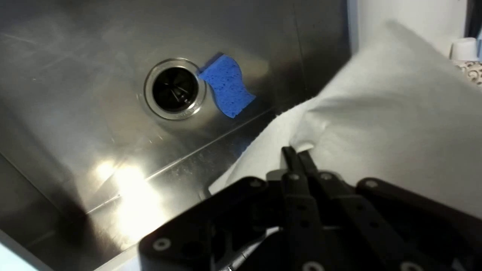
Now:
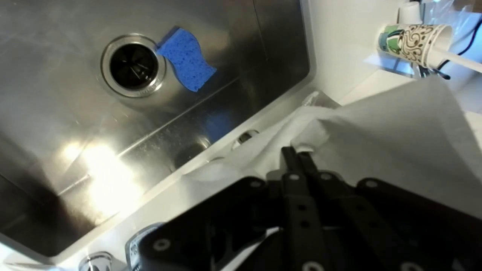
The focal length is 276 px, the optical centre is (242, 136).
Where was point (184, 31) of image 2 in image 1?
[227, 57]
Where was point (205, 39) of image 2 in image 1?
[247, 66]
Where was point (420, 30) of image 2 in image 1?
[478, 67]
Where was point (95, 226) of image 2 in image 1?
[121, 251]
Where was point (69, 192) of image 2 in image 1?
[98, 211]
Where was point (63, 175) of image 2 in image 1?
[94, 193]
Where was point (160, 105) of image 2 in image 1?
[196, 129]
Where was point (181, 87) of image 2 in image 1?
[218, 112]
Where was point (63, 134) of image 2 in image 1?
[99, 152]
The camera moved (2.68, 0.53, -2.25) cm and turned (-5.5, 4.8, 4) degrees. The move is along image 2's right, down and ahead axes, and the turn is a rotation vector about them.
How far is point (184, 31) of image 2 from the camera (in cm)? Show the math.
In image 1: (227, 57)
Lens distortion: small
With the camera's turn undone = (227, 57) rotated by (5.5, -4.8, -4) degrees = (196, 29)
Parallax in x = 196 - 184 = 12 px
Pixels from centre = 196 - 242 = -46 px
Depth = (focal length × move right - pixels from centre × move ahead) / parallax = (276 × 2.68 - (-46) × (-2.25)) / 12 = (739.68 - 103.5) / 12 = 636.18 / 12 = 53.0 cm
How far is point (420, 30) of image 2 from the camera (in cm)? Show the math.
In image 1: (478, 67)
Lens distortion: small
With the camera's turn undone = (478, 67) rotated by (5.5, -4.8, -4) degrees = (441, 28)
Parallax in x = 441 - 420 = 21 px
Pixels from centre = 441 - 242 = 199 px
Depth = (focal length × move right - pixels from centre × move ahead) / parallax = (276 × 2.68 - 199 × (-2.25)) / 21 = (739.68 - (-447.75)) / 21 = 1187.43 / 21 = 56.5 cm
